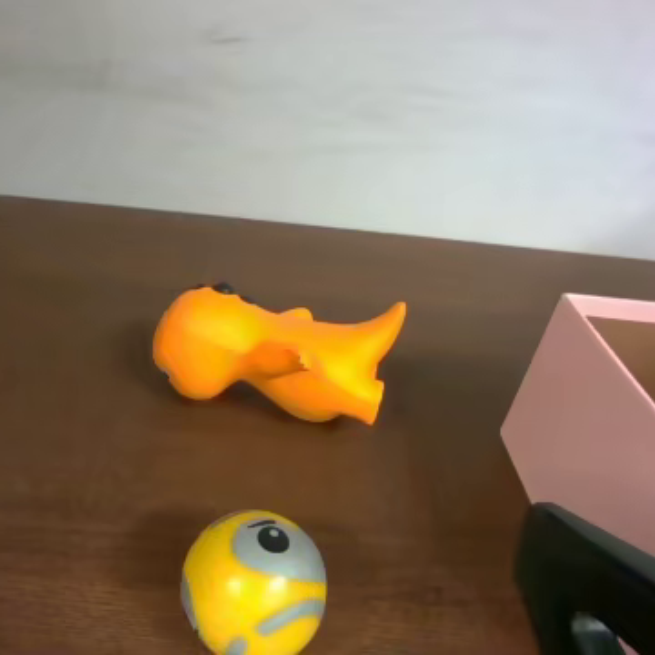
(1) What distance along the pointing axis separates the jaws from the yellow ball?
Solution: 88 millimeters
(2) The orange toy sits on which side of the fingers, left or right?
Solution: right
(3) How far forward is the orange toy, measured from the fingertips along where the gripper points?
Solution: 211 millimeters
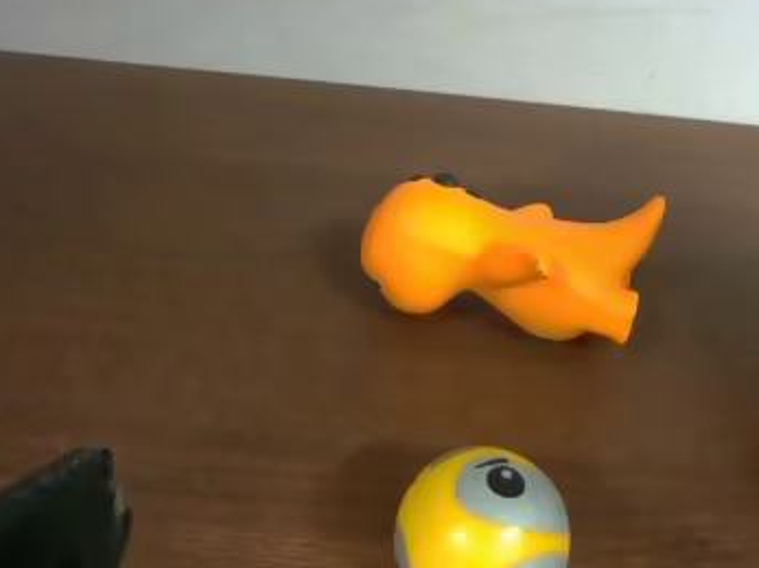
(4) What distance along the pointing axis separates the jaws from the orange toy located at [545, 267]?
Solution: 213 millimeters
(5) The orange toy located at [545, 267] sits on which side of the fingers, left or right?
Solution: right
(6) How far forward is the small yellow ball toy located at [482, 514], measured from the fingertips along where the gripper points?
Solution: 83 millimeters
